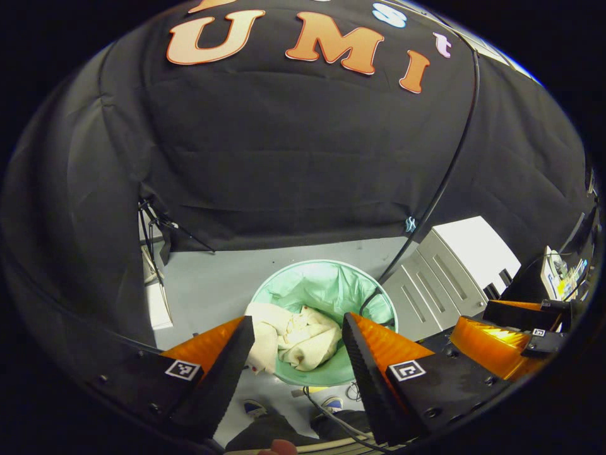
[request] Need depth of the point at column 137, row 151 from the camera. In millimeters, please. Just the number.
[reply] 471
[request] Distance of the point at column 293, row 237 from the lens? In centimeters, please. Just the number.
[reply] 99.8
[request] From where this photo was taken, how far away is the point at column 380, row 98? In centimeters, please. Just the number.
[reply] 52.6
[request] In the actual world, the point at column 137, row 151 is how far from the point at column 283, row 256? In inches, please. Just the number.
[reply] 33.7
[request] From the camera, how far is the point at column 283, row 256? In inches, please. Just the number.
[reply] 39.9
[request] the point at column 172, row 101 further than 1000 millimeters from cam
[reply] No
